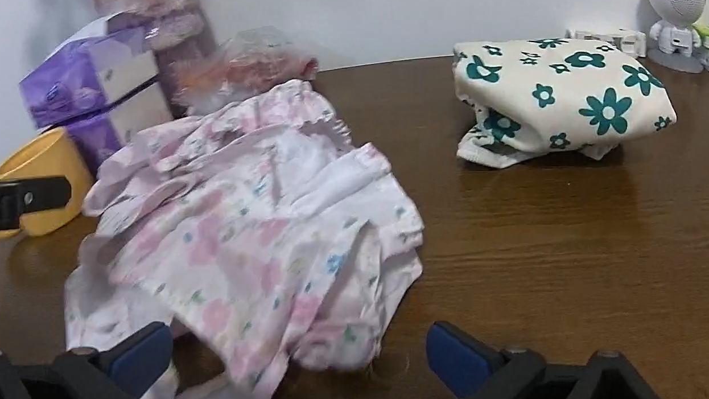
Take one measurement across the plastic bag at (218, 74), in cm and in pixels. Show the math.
True size ≈ 15.6 cm
Edges: (176, 89), (297, 48)
Apparent size = √((297 − 176)² + (89 − 48)²) = 128 px
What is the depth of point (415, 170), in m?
0.29
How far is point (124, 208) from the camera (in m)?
0.29
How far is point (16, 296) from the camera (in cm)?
30.2
